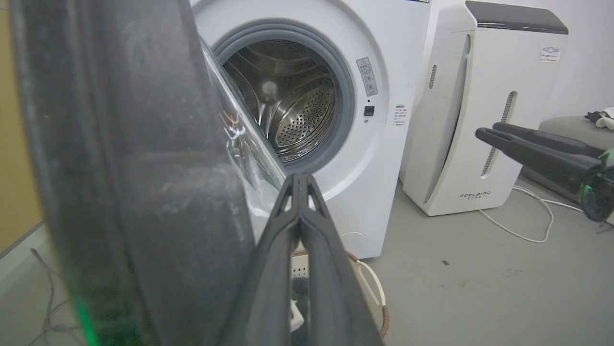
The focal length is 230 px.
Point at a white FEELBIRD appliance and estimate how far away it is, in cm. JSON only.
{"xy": [479, 120], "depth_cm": 74.2}
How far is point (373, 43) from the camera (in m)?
0.453
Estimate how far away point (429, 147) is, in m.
0.884
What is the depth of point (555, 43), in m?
0.687
